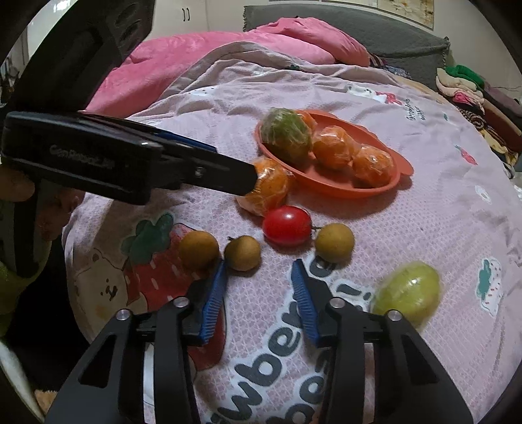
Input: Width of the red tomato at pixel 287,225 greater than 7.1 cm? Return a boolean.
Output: False
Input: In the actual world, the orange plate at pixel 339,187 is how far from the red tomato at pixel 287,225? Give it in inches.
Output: Approximately 1.8 in
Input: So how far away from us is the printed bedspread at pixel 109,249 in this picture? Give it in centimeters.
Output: Approximately 13.5 cm
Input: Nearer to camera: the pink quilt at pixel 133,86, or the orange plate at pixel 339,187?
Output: The orange plate
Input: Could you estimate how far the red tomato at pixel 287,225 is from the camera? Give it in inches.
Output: Approximately 5.0 in
